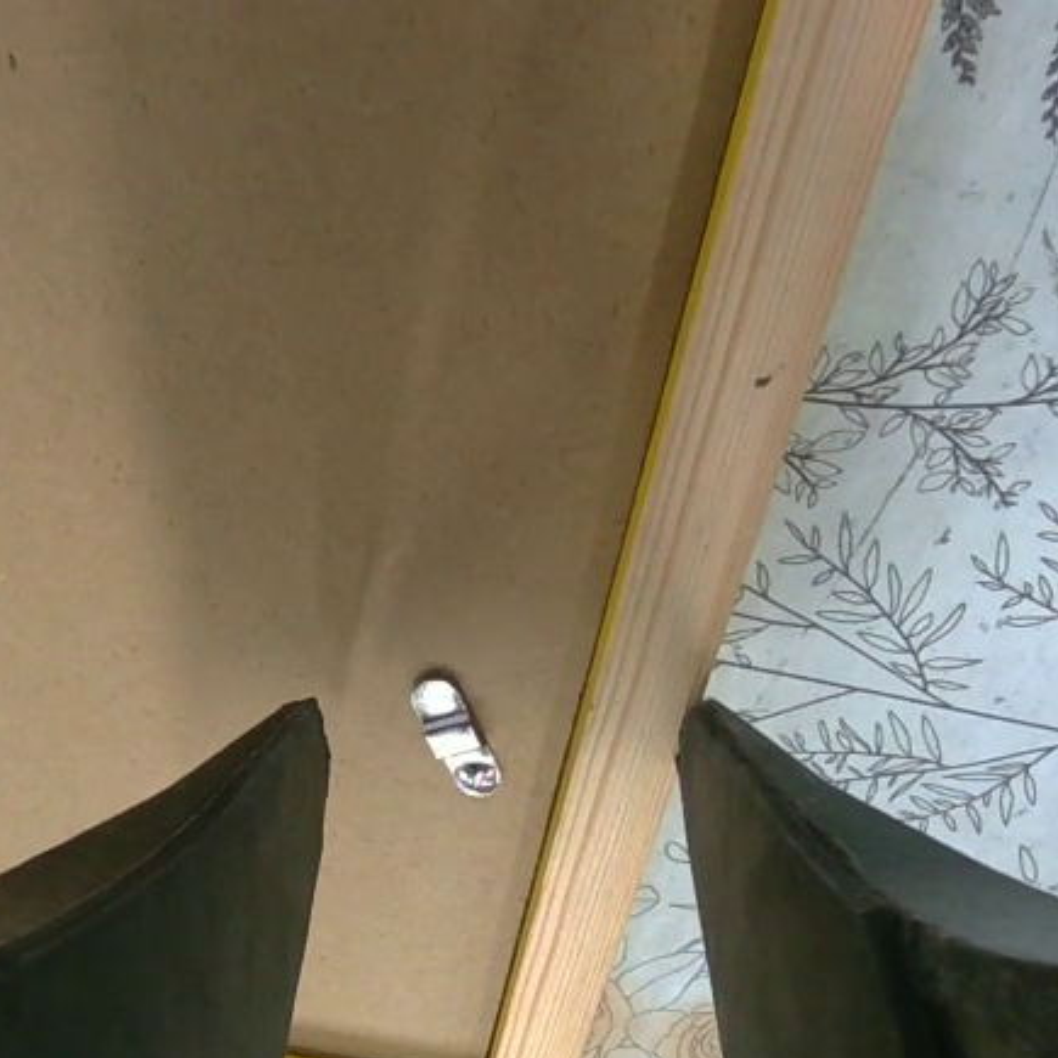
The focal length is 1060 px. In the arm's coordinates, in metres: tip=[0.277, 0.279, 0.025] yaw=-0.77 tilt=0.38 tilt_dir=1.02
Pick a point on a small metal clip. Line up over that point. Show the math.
Small metal clip: pixel (448, 723)
Going straight down, the gripper lands at: (508, 676)
Gap right in the image ≈ -0.010 m
Gap up in the image ≈ -0.008 m
Image right, in the arm's axes = (cos(yaw), sin(yaw)) = (cos(-0.77), sin(-0.77)) = (0.718, -0.696)
Image up, in the arm's axes = (-sin(yaw), cos(yaw)) = (0.696, 0.718)
Move = gap right × image right + gap up × image up = -0.010 × (0.718, -0.696) + (-0.008) × (0.696, 0.718) = (-0.013, 0.001) m
Goal = tip + move = (0.277, 0.279) + (-0.013, 0.001) = (0.264, 0.280) m
Distance to move = √((-0.013)² + 0.001²) = 0.013 m
Lined up to begin with (within 0.02 m)? 0.013 < 0.02, so yes
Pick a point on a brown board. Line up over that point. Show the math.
Brown board: pixel (69, 341)
Going straight down, the gripper lands at: (508, 676)
Gap right in the image ≈ -0.058 m
Gap up in the image ≈ 0.051 m
Image right, in the arm's axes = (cos(yaw), sin(yaw)) = (cos(-0.77), sin(-0.77)) = (0.718, -0.696)
Image up, in the arm's axes = (-sin(yaw), cos(yaw)) = (0.696, 0.718)
Move = gap right × image right + gap up × image up = -0.058 × (0.718, -0.696) + 0.051 × (0.696, 0.718) = (-0.006, 0.077) m
Goal = tip + move = (0.277, 0.279) + (-0.006, 0.077) = (0.271, 0.356) m
Distance to move = √((-0.006)² + 0.077²) = 0.077 m
Lined up to begin with (within 0.02 m)? 0.077 ≥ 0.02, so no
